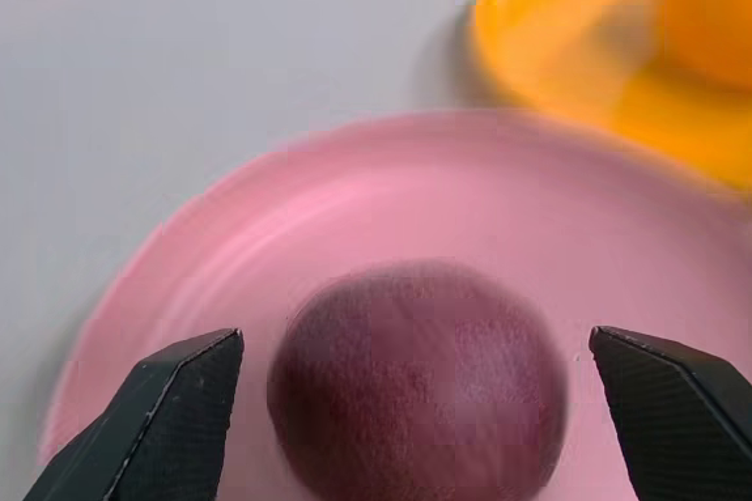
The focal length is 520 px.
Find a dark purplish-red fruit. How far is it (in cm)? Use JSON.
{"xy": [420, 394], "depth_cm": 9.2}
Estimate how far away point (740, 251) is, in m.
0.16
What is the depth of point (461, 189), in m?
0.18
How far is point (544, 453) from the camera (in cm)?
9.5
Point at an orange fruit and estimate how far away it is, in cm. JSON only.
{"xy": [736, 29], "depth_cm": 17.8}
